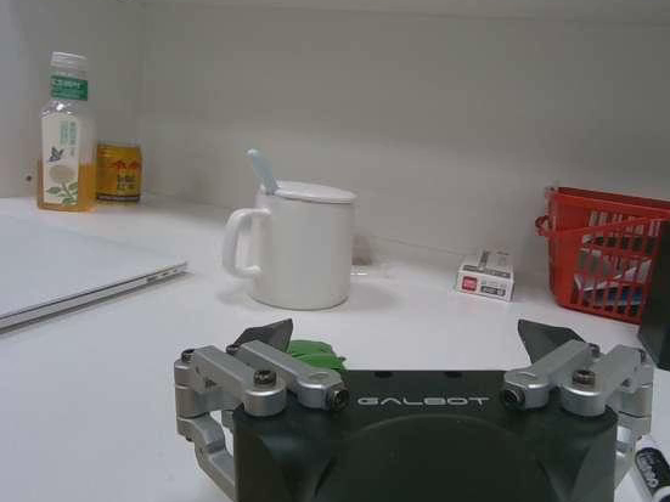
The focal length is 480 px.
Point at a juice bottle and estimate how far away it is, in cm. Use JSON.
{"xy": [66, 164], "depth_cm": 61.2}
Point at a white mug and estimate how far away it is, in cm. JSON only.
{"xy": [298, 270], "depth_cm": 38.4}
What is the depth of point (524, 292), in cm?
53.5
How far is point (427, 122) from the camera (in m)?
0.680
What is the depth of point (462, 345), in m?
0.363
